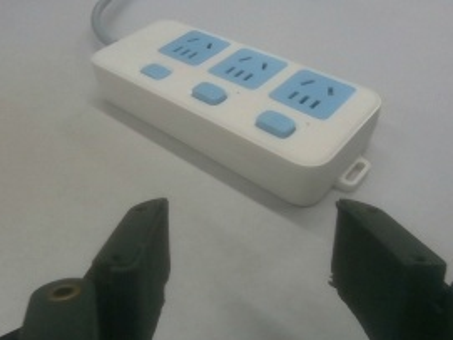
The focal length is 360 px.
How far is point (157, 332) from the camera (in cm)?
14.2
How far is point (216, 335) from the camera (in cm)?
14.1
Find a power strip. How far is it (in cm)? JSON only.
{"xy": [234, 104], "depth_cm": 18.5}
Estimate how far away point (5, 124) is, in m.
0.232
